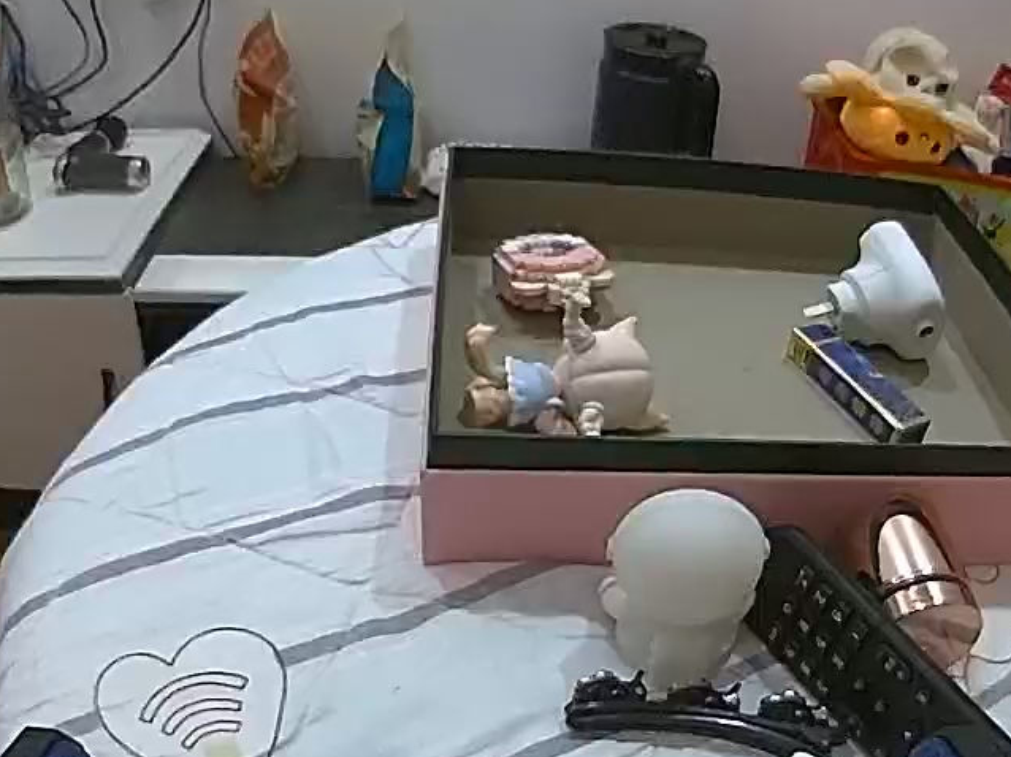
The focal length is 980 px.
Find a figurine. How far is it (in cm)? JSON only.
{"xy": [686, 551], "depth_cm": 29.1}
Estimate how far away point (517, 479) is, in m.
0.332
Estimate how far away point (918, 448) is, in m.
0.327
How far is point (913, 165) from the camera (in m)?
1.064
